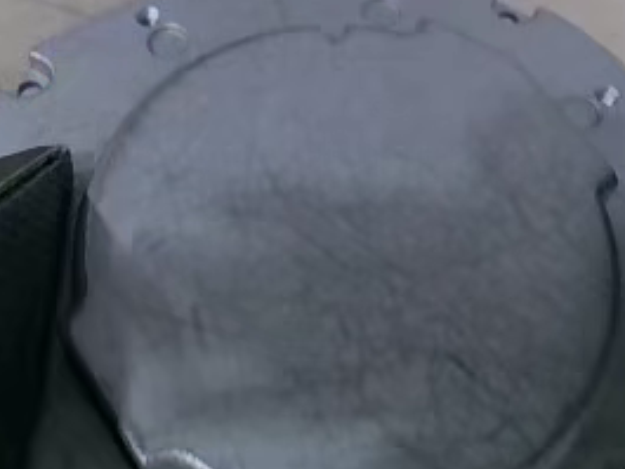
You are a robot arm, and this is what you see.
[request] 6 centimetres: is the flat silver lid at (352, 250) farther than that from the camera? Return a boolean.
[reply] true
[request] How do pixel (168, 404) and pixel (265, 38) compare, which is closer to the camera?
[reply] pixel (168, 404)
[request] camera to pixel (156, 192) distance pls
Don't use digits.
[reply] ten centimetres
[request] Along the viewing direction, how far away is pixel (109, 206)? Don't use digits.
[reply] ten centimetres
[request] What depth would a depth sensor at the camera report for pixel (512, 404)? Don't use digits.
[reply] nine centimetres
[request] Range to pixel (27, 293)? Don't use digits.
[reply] nine centimetres
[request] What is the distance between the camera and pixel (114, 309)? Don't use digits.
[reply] nine centimetres
